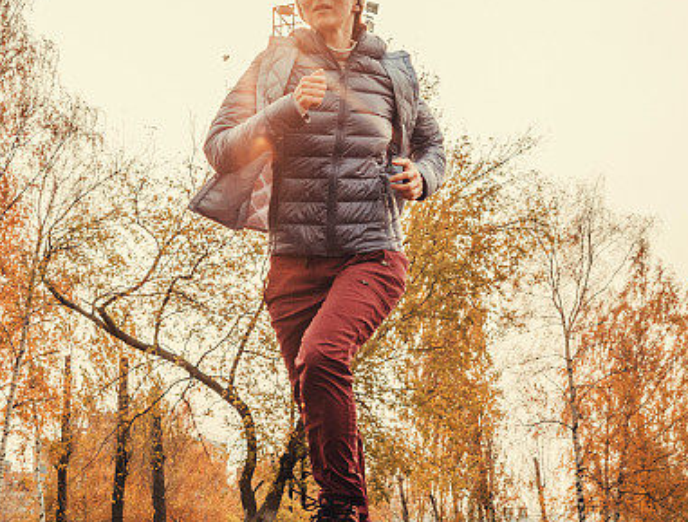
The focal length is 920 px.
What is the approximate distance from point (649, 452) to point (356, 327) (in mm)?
32539

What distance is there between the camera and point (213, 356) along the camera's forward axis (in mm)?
24057

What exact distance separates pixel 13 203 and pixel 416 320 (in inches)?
362

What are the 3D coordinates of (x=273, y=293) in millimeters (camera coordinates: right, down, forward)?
(-349, 170, 4779)

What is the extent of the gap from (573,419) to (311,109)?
33051 mm

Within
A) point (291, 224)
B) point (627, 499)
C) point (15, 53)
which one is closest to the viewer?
point (291, 224)

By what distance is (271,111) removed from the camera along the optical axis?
4397mm

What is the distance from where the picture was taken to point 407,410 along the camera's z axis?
73.1 feet

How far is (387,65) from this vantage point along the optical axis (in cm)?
495

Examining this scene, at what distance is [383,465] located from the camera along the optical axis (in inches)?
869

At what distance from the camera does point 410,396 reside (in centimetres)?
2224

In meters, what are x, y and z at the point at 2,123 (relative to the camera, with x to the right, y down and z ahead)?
(-7.48, -3.00, 21.80)

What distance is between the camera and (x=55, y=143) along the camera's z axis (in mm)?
27153

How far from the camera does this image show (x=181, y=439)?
95.2 ft

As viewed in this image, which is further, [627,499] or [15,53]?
[627,499]

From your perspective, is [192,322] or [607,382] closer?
[192,322]

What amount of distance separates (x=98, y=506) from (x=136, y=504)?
205 cm

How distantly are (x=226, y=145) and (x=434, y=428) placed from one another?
18.7 metres

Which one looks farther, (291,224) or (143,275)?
(143,275)

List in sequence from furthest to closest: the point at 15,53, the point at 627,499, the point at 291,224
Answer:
the point at 627,499 > the point at 15,53 > the point at 291,224

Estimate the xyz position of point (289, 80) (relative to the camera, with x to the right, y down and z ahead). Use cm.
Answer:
(-25, -88, 467)

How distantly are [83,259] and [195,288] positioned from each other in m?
2.97

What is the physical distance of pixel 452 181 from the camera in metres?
24.3
